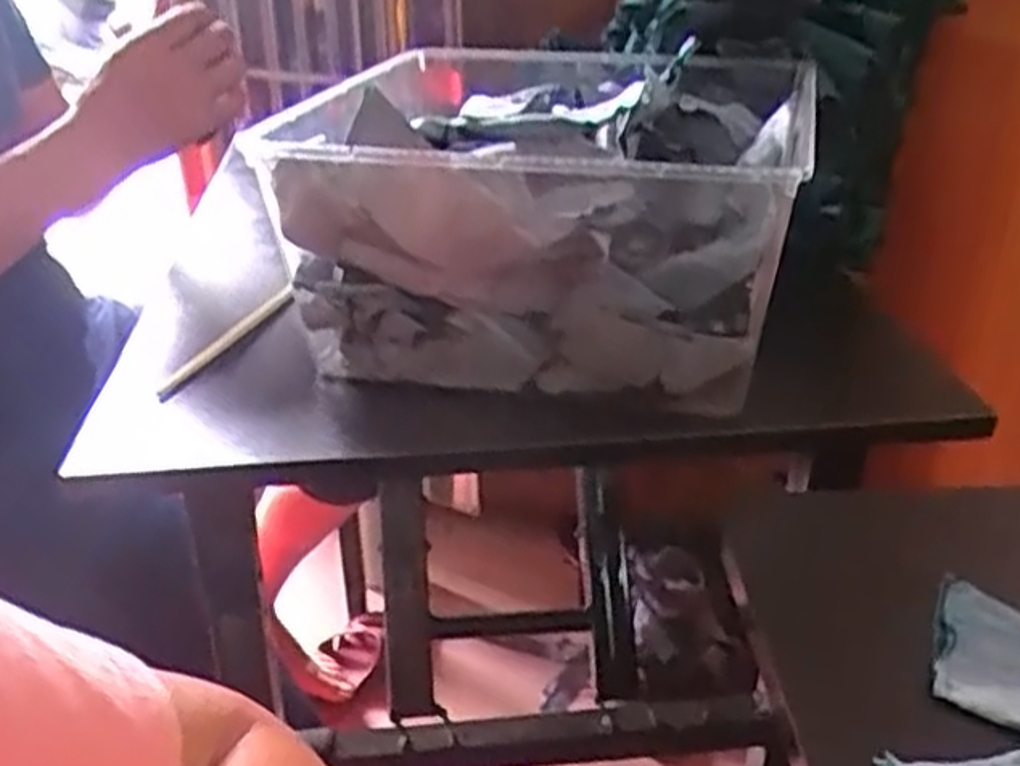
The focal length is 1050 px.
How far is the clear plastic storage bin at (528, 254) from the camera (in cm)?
67.5
